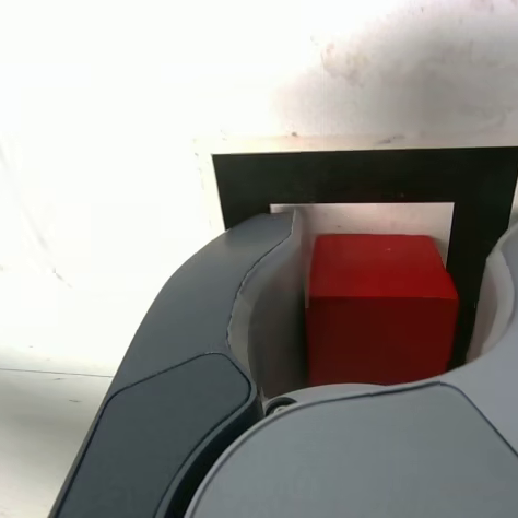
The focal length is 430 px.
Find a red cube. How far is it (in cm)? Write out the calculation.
Position in the image: (379, 305)
Endpoints: (306, 309), (457, 309)
Apparent size = 457 - 306 = 151 px
Physical size ~ 4.1 cm
Distance from the camera = focal length * physical size / apparent size = 430 * 4.1 / 151 = 11.7 cm
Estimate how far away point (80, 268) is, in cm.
17.5
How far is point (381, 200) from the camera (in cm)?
14.2
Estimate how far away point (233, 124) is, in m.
0.14
